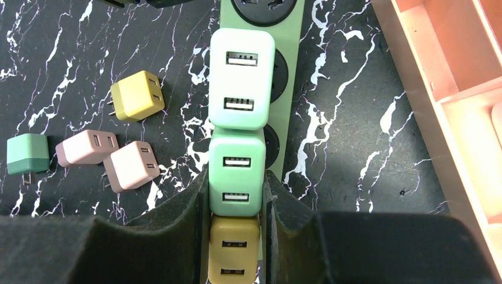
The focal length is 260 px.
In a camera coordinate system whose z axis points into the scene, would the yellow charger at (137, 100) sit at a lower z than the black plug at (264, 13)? no
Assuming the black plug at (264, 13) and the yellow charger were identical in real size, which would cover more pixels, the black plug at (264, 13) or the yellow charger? the black plug
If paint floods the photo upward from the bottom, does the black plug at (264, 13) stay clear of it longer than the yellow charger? yes
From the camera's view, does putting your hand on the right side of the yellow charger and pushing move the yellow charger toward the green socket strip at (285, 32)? no
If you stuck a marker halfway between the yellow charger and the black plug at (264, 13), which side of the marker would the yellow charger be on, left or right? left
